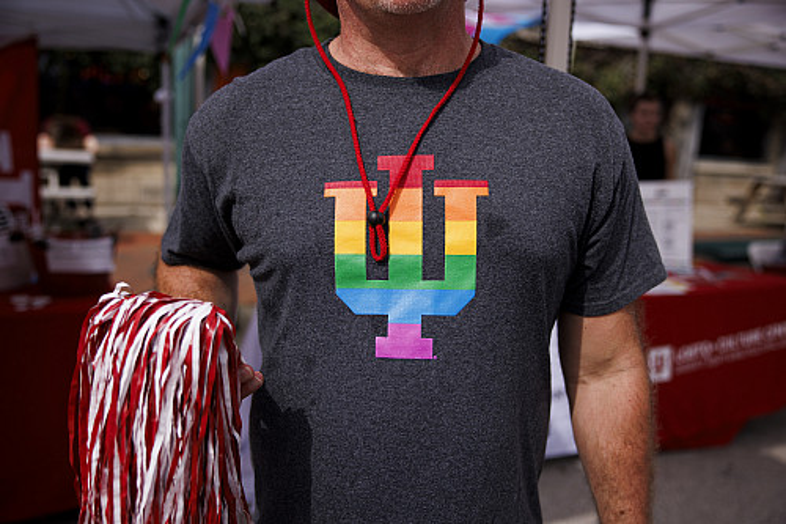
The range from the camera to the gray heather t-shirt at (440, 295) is 41.3 inches.
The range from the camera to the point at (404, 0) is 41.0 inches.
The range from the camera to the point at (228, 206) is 44.3 inches.
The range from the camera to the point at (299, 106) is 43.5 inches.
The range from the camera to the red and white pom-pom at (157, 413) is 38.2 inches.
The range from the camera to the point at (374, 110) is 42.8 inches.
